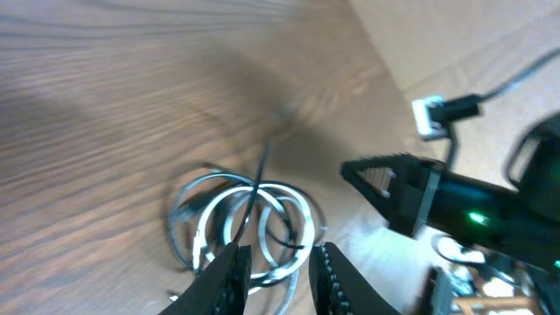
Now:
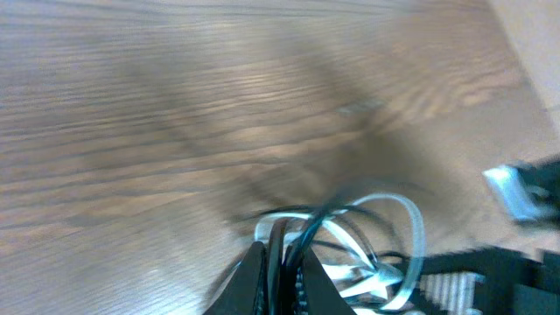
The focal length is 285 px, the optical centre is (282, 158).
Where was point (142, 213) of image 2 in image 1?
[123, 251]
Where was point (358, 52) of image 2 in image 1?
[272, 61]
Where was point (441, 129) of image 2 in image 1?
[344, 118]
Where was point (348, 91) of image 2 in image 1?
[273, 97]
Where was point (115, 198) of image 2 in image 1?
[89, 245]
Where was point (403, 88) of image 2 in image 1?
[312, 89]
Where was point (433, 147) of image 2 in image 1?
[342, 134]
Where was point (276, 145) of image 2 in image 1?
[227, 157]
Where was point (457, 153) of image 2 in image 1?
[357, 136]
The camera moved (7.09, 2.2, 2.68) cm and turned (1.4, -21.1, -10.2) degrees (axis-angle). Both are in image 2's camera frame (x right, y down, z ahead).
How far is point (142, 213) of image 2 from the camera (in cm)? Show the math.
In image 1: (123, 251)
Lens distortion: small
Without the rotation = (123, 251) rotated by (-1.4, 21.1, 10.2) degrees = (228, 229)
Shift in x = 228 - 142 = 86 px
Pixels from centre = 228 - 282 = -54 px
Depth = (focal length × move right - pixels from centre × move ahead) / shift = (285 × 7.09 - (-54) × 2.68) / 86 = (2020.65 - (-144.72)) / 86 = 2165.37 / 86 = 25.2 cm
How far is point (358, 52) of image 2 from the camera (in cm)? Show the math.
In image 1: (272, 61)
Lens distortion: small
Without the rotation = (272, 61) rotated by (-1.4, 21.1, 10.2) degrees = (398, 72)
Shift in x = 398 - 358 = 40 px
Pixels from centre = 398 - 282 = 116 px
Depth = (focal length × move right - pixels from centre × move ahead) / shift = (285 × 7.09 - 116 × 2.68) / 40 = (2020.65 - 310.88) / 40 = 1709.77 / 40 = 42.7 cm
